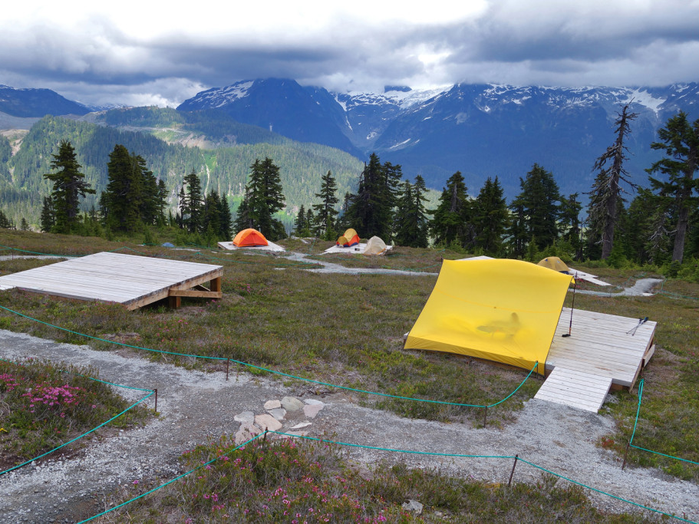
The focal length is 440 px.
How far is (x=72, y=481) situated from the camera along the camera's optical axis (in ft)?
17.4

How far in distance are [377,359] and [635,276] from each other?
3621 centimetres

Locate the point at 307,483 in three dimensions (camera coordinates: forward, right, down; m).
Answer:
(5.53, -0.53, 2.79)

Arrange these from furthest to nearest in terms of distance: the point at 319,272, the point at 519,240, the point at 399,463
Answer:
the point at 519,240 → the point at 319,272 → the point at 399,463

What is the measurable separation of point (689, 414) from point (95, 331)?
13693mm

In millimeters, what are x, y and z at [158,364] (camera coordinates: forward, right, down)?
(9383, -4125, 2201)

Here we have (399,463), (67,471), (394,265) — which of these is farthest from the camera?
(394,265)

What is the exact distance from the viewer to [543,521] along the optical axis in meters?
5.49

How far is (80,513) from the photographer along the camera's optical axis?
4.81 meters

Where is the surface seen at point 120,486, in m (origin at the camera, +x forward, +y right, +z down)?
(5.32, -2.82, 2.76)

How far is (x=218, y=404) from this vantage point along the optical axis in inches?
305

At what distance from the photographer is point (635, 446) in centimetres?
790

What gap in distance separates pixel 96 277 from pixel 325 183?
5365 cm

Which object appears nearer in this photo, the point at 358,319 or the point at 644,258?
the point at 358,319

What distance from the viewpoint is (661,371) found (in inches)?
506

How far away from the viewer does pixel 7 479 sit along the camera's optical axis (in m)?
5.17

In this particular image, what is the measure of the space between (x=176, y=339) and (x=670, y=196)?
45207 millimetres

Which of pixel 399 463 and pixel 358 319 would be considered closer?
pixel 399 463

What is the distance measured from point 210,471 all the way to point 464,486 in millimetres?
3383

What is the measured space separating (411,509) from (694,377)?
1099cm

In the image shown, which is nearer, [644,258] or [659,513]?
[659,513]

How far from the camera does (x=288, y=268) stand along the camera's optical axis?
28.6 metres

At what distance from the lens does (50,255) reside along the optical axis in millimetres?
23426
